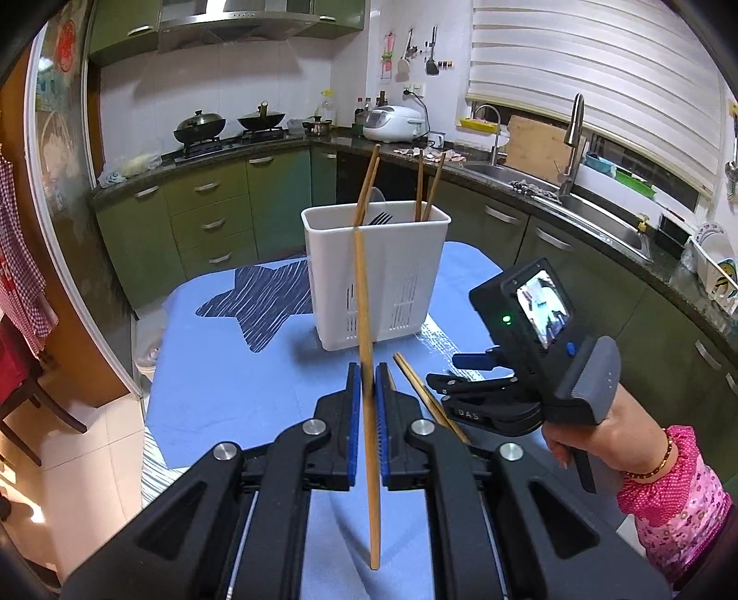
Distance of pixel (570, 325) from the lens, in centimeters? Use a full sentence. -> Relative to the camera, pixel (570, 325) sits at a depth of 17.3 cm.
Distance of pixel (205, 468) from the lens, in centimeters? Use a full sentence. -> Relative to the camera, pixel (205, 468) sits at a depth of 5.7 cm.
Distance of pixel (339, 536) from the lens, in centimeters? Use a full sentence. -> Relative to the camera, pixel (339, 536) sits at a depth of 17.5 cm.
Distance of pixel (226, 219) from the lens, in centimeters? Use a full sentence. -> Relative to the camera, pixel (226, 219) sits at a depth of 140.9 cm.
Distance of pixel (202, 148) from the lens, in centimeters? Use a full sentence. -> Relative to the camera, pixel (202, 148) sits at a depth of 124.5 cm.
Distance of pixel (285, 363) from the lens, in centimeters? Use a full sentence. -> Relative to the camera, pixel (285, 363) sits at a depth of 32.1 cm.
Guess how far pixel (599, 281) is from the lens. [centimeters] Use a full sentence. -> The picture puts pixel (599, 281) at a depth of 58.2 cm.
